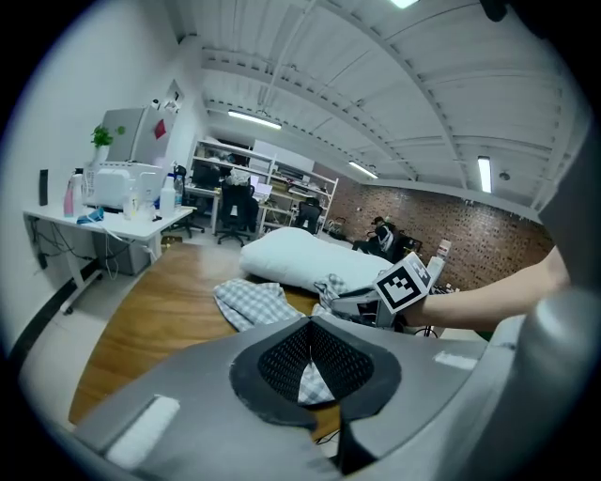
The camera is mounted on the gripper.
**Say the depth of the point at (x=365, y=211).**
4888 mm

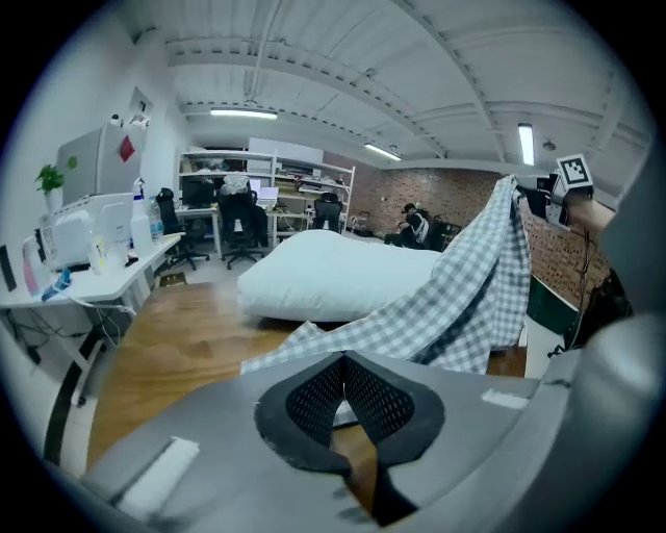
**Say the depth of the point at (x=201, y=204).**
2219 mm

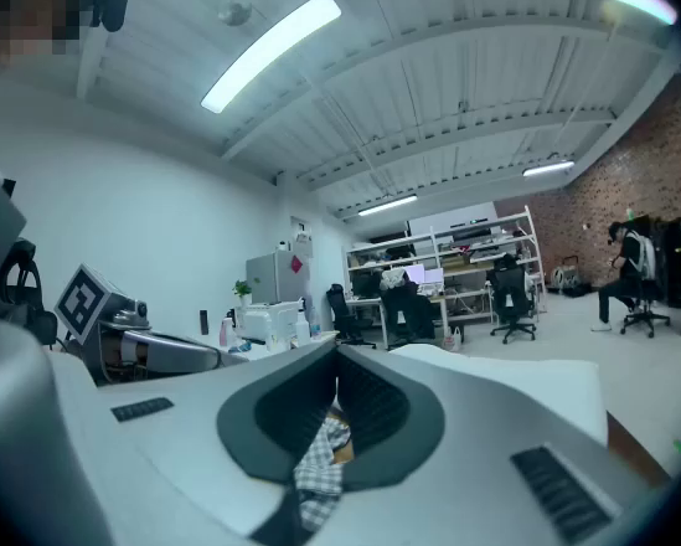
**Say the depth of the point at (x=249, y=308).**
1233 mm

